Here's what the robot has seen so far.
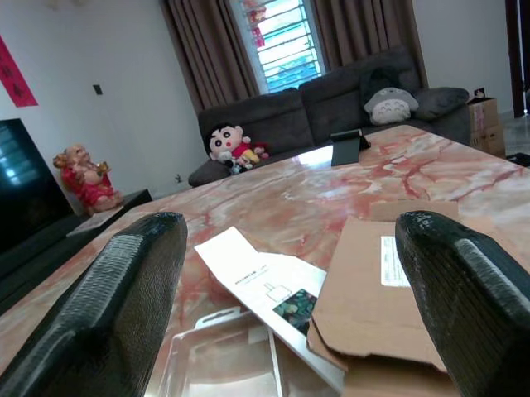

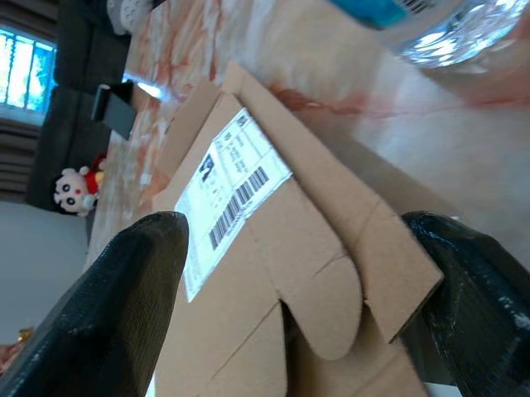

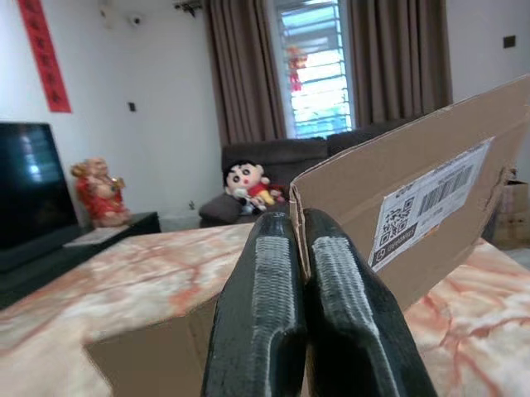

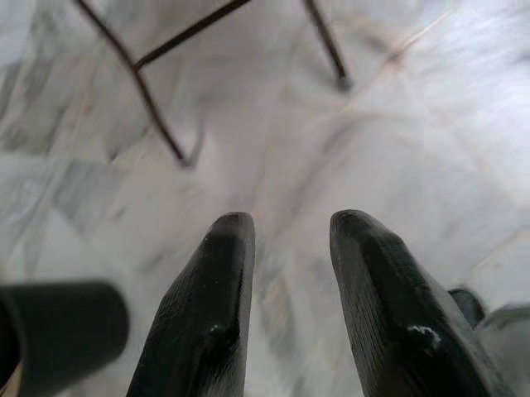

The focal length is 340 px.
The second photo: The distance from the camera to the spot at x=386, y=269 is 8cm.
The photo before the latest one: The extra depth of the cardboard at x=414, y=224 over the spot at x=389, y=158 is 5cm.
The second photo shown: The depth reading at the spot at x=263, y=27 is 26cm.
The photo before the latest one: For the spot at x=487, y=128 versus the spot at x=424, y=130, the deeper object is the spot at x=487, y=128.
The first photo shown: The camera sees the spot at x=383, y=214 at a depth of 42cm.
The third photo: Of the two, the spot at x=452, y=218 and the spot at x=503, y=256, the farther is the spot at x=503, y=256.
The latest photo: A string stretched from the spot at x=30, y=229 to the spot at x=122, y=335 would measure 47cm.
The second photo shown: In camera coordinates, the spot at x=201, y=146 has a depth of 24cm.
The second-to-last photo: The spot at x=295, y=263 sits 7cm from the camera.
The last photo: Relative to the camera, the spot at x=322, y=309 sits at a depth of 68cm.
